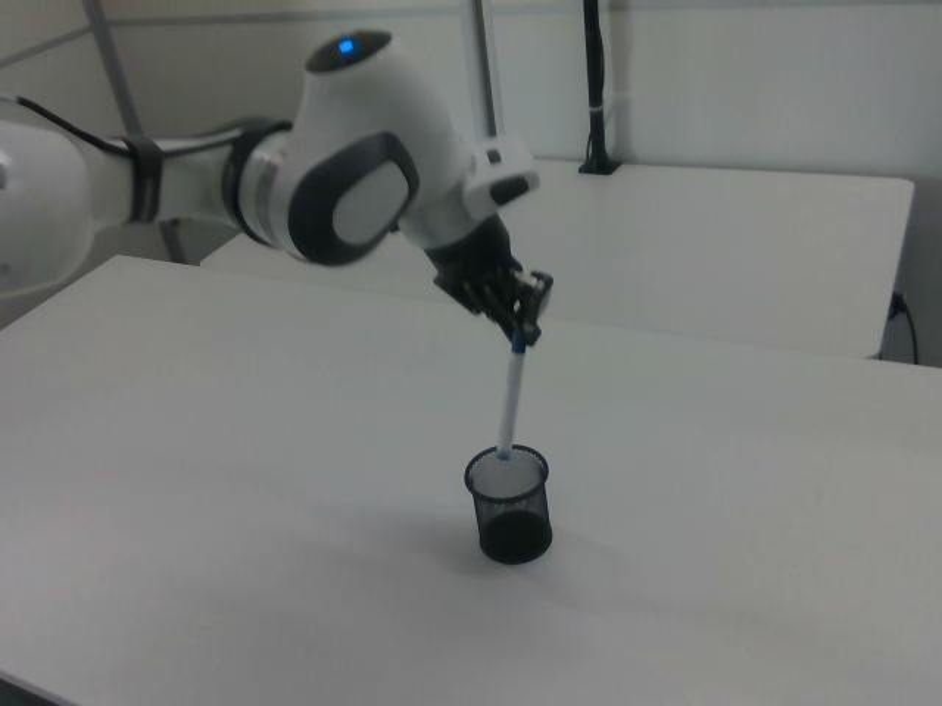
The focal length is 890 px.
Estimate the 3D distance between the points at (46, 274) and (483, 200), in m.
0.34
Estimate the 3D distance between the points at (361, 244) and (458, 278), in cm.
14.5
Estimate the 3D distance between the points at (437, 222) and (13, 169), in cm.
32.9
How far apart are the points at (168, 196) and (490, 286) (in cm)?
29.2
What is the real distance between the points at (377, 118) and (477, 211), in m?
0.12
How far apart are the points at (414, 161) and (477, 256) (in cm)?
11.9
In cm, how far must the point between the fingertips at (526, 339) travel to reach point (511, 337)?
1.8
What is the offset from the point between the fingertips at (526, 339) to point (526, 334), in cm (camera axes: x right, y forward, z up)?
-0.1, -2.4, 0.4
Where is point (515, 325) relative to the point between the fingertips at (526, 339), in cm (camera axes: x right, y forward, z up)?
-1.3, -4.1, 1.2
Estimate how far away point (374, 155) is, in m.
0.66
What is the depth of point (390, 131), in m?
0.67
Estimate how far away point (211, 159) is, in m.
0.71
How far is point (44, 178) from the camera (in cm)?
51.7
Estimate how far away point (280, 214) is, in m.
0.65
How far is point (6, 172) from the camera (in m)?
0.50
